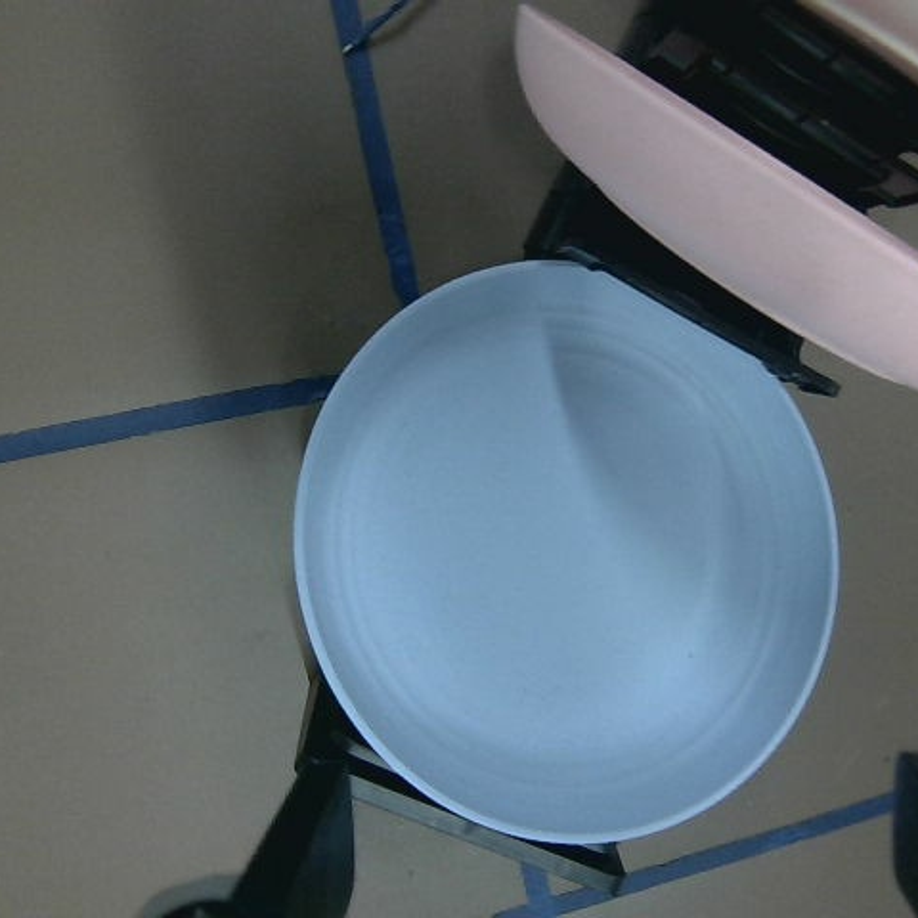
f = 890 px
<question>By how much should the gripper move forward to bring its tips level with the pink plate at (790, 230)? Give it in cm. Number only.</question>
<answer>3.6</answer>
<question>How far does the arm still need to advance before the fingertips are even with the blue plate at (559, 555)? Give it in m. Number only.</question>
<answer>0.185</answer>
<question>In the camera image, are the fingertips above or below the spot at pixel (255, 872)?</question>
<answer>above</answer>
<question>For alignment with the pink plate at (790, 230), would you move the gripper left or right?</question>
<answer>right</answer>
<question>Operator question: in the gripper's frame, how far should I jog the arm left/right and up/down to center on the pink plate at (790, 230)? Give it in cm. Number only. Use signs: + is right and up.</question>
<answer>3.8, 10.2</answer>
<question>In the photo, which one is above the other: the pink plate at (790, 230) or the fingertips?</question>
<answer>the pink plate at (790, 230)</answer>
